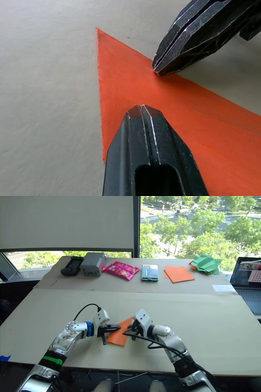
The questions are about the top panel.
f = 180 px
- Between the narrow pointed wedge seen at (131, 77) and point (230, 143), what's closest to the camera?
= point (230, 143)
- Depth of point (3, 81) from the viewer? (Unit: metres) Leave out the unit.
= 0.110
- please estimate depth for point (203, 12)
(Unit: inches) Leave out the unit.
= 4.1
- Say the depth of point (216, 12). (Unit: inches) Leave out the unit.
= 3.9
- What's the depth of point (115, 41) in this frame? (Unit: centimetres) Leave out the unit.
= 13.9
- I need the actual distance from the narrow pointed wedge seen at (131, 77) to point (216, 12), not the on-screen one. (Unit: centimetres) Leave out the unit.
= 6.0
